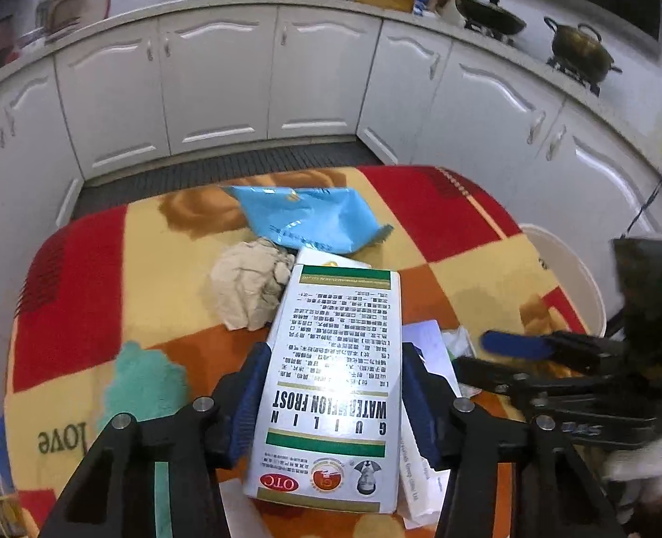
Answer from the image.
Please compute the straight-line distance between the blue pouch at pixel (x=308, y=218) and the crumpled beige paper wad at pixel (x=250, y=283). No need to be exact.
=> Roughly 61 millimetres
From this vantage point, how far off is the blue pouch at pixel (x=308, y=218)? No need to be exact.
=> Roughly 194 millimetres
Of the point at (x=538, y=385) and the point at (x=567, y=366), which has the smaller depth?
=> The point at (x=538, y=385)
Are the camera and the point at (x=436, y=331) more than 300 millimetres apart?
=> Nope
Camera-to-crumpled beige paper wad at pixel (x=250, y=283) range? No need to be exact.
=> Roughly 164 millimetres
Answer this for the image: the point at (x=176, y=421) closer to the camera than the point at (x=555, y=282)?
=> Yep
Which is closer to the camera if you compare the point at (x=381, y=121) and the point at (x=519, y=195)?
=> The point at (x=519, y=195)
